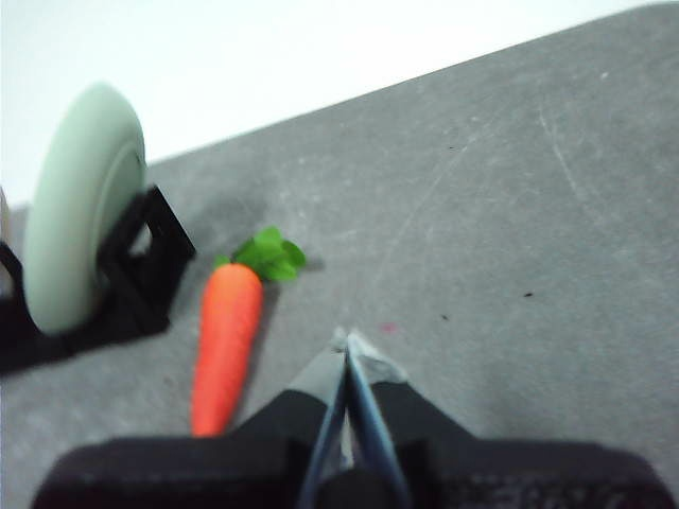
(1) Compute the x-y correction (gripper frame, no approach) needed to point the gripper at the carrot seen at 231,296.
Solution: left by 0.081 m, down by 0.078 m
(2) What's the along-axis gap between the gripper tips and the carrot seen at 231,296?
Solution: about 0.187 m
